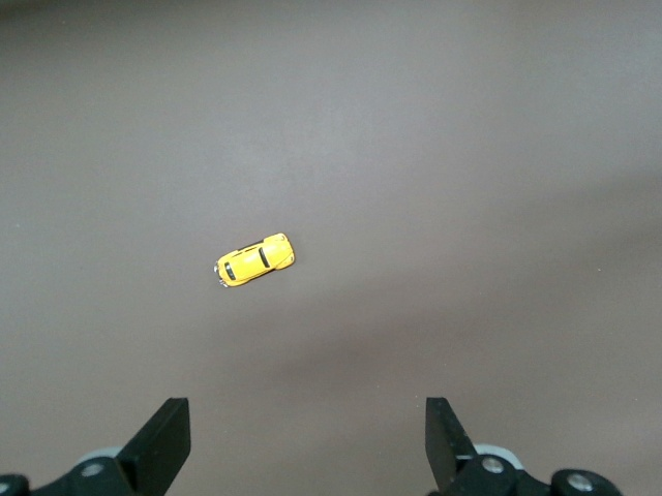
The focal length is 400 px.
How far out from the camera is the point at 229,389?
590 mm

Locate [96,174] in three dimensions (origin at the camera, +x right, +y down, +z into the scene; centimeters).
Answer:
(-32.8, -10.8, 54.9)

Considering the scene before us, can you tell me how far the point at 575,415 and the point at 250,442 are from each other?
0.508 metres

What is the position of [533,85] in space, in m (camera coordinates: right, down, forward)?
(0.289, -0.243, 0.576)

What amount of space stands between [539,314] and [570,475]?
0.573m

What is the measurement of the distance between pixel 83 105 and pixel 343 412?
57.1 cm

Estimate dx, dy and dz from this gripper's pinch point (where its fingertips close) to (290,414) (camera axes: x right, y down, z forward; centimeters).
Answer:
(-5.6, 18.1, 43.5)

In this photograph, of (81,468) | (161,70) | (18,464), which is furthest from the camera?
(18,464)

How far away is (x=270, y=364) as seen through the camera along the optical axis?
591 mm

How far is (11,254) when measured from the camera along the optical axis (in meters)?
0.552

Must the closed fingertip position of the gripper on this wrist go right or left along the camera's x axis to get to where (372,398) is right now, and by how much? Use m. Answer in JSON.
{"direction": "right", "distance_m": 0.069}

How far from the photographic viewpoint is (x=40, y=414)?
1.887ft

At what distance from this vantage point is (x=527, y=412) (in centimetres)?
62.2

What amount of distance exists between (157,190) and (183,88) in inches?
5.71

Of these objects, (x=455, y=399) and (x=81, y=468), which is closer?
(x=81, y=468)

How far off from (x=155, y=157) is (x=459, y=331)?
506mm

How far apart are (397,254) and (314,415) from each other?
272 millimetres

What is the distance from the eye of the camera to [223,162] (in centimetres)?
56.0

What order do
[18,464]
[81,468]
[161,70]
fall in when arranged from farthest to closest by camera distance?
[18,464] → [161,70] → [81,468]

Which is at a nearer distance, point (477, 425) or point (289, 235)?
point (289, 235)

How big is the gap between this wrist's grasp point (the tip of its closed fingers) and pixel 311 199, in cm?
43.1

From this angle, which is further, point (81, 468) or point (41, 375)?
point (41, 375)

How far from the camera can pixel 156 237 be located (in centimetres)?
56.3

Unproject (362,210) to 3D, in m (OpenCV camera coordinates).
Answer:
(0.041, -0.061, 0.578)

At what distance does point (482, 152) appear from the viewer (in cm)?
58.1

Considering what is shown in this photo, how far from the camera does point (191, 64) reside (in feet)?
1.785

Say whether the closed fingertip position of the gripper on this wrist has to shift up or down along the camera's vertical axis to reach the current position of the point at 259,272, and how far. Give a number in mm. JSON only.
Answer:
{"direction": "up", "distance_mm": 35}
